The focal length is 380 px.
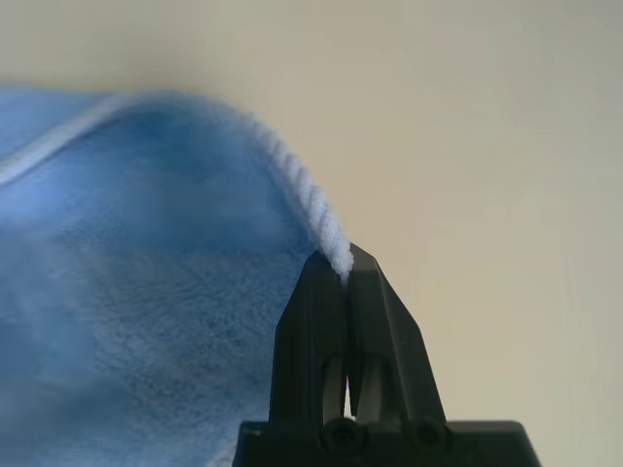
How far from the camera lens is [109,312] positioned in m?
0.17

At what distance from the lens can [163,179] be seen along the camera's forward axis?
18.7 cm

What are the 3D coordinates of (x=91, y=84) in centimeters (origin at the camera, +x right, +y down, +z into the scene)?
(-12.5, -8.7, 22.1)

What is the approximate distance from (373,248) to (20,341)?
0.611 feet

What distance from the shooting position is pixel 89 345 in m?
0.16

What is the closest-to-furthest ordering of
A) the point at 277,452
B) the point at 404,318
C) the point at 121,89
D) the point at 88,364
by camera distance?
the point at 277,452 → the point at 404,318 → the point at 88,364 → the point at 121,89

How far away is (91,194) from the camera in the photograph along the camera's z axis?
181 millimetres

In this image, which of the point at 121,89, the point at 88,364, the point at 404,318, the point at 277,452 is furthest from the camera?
the point at 121,89

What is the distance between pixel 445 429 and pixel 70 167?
19.0 cm

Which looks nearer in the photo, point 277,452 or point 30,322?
point 277,452

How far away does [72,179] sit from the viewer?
0.18 metres

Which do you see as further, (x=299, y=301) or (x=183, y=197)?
(x=183, y=197)

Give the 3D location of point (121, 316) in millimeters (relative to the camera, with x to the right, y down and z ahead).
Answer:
(-82, 37, 169)

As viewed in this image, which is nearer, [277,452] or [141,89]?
[277,452]

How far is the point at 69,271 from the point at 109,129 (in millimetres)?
70

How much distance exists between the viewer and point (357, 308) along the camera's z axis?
0.09 meters

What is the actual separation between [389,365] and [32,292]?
0.540ft

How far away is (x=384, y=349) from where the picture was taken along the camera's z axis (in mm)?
83

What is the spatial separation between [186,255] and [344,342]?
0.11m

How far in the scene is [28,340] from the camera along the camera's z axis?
0.16m

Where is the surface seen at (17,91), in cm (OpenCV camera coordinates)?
(-15.5, -7.6, 20.3)

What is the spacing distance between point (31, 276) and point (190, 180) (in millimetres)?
82

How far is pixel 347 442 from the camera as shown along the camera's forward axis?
0.06 metres
